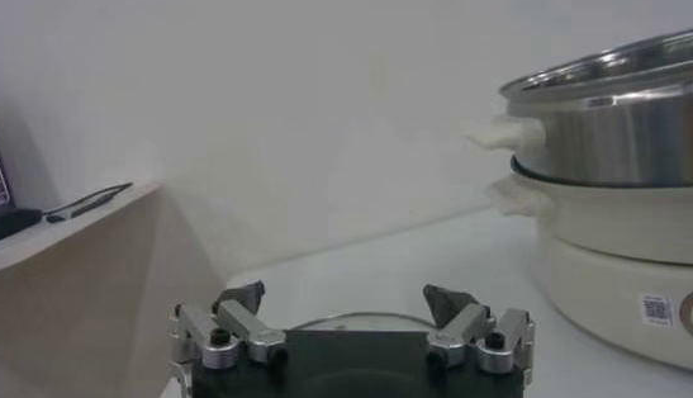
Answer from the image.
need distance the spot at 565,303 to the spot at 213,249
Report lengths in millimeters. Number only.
586

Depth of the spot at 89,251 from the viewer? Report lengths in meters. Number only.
0.772

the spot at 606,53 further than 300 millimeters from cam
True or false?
True

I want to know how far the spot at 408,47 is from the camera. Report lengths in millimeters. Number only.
671

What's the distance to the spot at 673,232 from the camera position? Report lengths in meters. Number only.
0.280

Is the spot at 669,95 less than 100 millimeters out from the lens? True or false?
False

